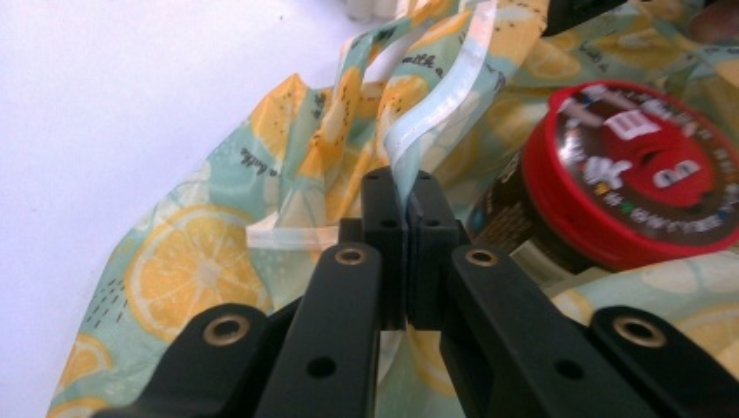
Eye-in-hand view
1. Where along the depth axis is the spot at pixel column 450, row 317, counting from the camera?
around 7.8 cm
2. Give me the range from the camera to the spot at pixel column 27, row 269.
around 14.9 cm
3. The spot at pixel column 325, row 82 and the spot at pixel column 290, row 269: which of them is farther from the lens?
the spot at pixel column 325, row 82
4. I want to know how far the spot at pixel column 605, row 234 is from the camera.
around 10.4 cm
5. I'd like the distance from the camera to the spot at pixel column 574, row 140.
around 11.2 cm
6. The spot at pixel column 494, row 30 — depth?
around 12.3 cm
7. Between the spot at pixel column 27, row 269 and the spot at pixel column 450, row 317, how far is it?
around 16.8 cm
